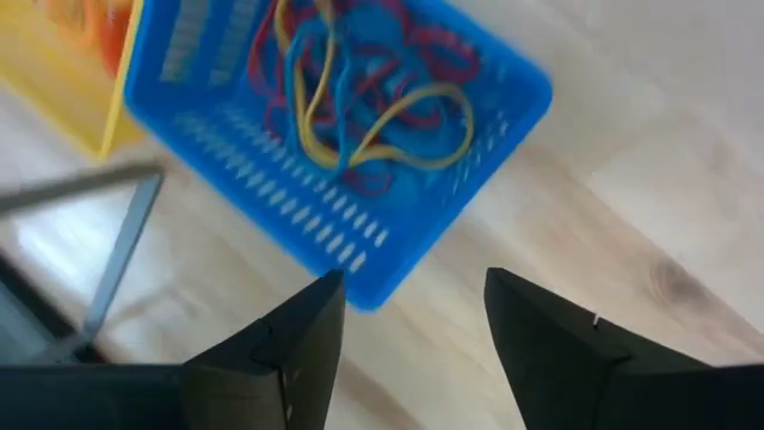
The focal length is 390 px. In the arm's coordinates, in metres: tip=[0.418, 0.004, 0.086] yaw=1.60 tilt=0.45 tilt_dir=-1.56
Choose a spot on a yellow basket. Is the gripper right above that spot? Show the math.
Yellow basket: pixel (56, 77)
Where the gripper would land: (489, 201)
Error right in the picture ≈ -0.231 m
Error up in the picture ≈ 0.058 m
Picture right, in the arm's axes = (cos(yaw), sin(yaw)) = (cos(1.60), sin(1.60)) = (-0.029, 1.000)
Picture up, in the arm's axes = (-sin(yaw), cos(yaw)) = (-1.000, -0.029)
Move = error right · picture right + error up · picture up = -0.231 · (-0.029, 1.000) + 0.058 · (-1.000, -0.029) = (-0.051, -0.233) m
Goal = tip + move = (0.418, 0.004) + (-0.051, -0.233) = (0.367, -0.229) m
Length of the move = √((-0.051)² + (-0.233)²) = 0.239 m
Lined up (within 0.02 m)? 0.239 ≥ 0.02, so no
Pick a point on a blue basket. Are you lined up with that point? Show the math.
Blue basket: pixel (195, 102)
Where the gripper would land: (489, 201)
Error right in the picture ≈ -0.144 m
Error up in the picture ≈ 0.045 m
Picture right, in the arm's axes = (cos(yaw), sin(yaw)) = (cos(1.60), sin(1.60)) = (-0.029, 1.000)
Picture up, in the arm's axes = (-sin(yaw), cos(yaw)) = (-1.000, -0.029)
Move = error right · picture right + error up · picture up = -0.144 · (-0.029, 1.000) + 0.045 · (-1.000, -0.029) = (-0.041, -0.145) m
Goal = tip + move = (0.418, 0.004) + (-0.041, -0.145) = (0.377, -0.141) m
Length of the move = √((-0.041)² + (-0.145)²) = 0.151 m
Lined up (within 0.02 m)? 0.151 ≥ 0.02, so no
